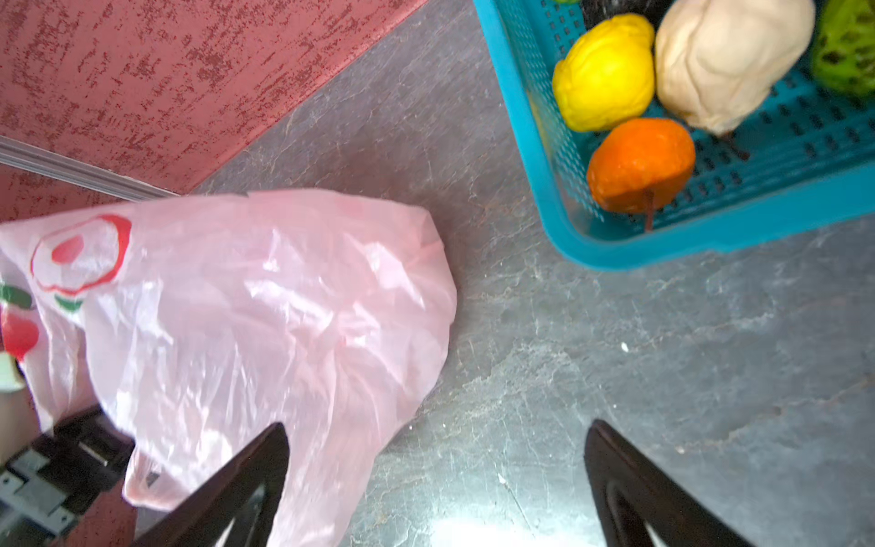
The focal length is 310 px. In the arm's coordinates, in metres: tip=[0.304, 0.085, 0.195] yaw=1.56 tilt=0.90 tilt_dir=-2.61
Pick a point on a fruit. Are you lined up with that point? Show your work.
Fruit: at (603, 78)
Spot straight below the gripper: (555, 389)
Error right in the picture ≈ 0.065 m
Error up in the picture ≈ 0.193 m
Picture right, in the arm's axes = (cos(yaw), sin(yaw)) = (cos(1.56), sin(1.56)) = (0.011, 1.000)
Picture up, in the arm's axes = (-sin(yaw), cos(yaw)) = (-1.000, 0.011)
Move = error right × picture right + error up × picture up = 0.065 × (0.011, 1.000) + 0.193 × (-1.000, 0.011) = (-0.192, 0.067) m
New position = tip + move = (0.304, 0.085) + (-0.192, 0.067) = (0.112, 0.152) m
Distance to move = √((-0.192)² + 0.067²) = 0.203 m
Lined up (within 0.02 m)? 0.203 ≥ 0.02, so no
